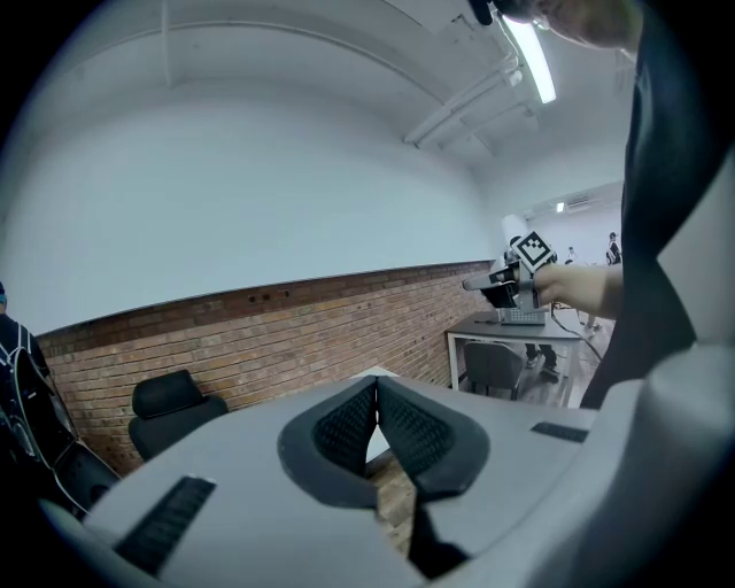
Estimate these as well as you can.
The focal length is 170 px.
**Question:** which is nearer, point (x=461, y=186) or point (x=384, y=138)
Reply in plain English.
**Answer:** point (x=384, y=138)

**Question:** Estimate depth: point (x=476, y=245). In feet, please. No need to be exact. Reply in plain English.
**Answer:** About 7 ft from the camera.

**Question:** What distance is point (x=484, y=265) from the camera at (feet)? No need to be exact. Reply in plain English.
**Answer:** 8 ft, roughly.

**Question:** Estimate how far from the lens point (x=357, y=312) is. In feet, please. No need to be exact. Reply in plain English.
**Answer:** The depth is 4 ft.

